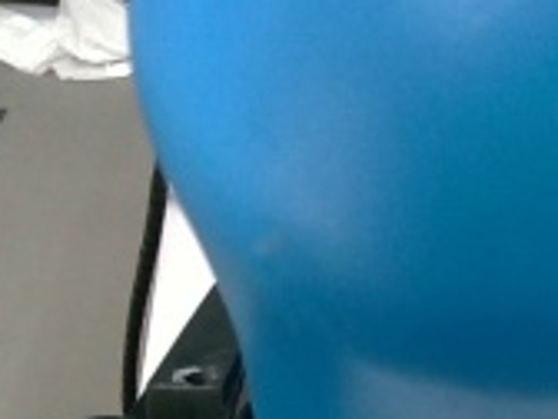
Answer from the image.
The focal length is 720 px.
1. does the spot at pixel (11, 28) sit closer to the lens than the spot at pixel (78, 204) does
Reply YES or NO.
NO.
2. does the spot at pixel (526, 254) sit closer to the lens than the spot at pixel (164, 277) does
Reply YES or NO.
YES.
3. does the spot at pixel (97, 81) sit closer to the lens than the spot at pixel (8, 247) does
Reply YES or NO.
NO.
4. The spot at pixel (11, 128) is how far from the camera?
About 1.71 m from the camera.
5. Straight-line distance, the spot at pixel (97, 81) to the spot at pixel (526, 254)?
approx 1.87 m
